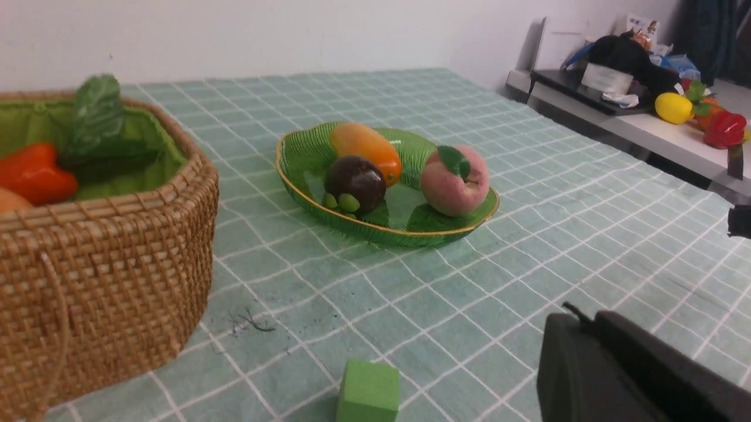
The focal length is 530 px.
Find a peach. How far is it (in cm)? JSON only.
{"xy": [455, 195], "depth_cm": 57.6}
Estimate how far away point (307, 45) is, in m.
0.98
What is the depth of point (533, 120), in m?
1.11
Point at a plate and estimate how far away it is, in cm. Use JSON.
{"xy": [303, 162], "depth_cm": 62.9}
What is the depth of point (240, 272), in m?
0.46
